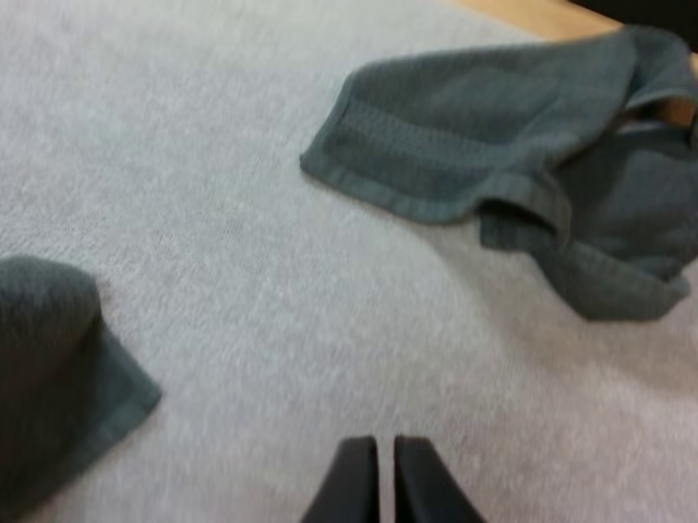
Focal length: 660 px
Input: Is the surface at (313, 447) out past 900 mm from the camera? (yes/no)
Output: No
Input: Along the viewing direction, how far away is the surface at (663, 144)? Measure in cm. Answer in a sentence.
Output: The surface at (663, 144) has a depth from the camera of 47.9 cm.
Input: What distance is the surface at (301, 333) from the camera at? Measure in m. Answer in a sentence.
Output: From the lens, the surface at (301, 333) is about 0.425 m away.
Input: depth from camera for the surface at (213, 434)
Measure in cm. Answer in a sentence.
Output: The surface at (213, 434) is at a depth of 39.1 cm.
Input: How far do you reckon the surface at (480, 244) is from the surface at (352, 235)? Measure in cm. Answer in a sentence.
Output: The surface at (480, 244) and the surface at (352, 235) are 9.1 cm apart.
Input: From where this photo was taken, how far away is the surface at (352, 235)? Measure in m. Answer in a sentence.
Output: In camera coordinates, the surface at (352, 235) has a depth of 0.461 m.
